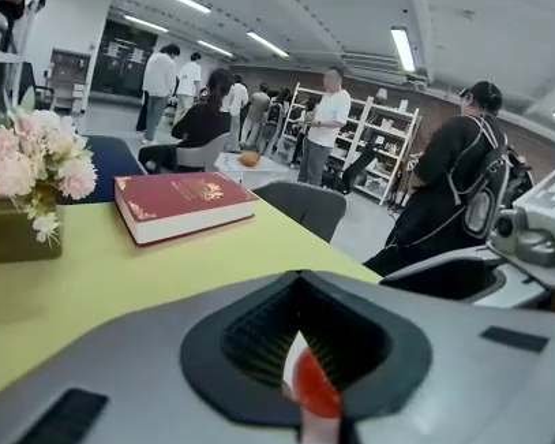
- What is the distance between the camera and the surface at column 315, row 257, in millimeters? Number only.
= 438
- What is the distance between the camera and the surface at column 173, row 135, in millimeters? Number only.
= 1243
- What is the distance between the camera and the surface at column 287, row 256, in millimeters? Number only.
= 415
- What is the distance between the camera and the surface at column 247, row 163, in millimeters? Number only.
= 1997
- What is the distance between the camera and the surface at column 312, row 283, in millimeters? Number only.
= 102
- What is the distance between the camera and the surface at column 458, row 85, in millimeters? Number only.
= 2507
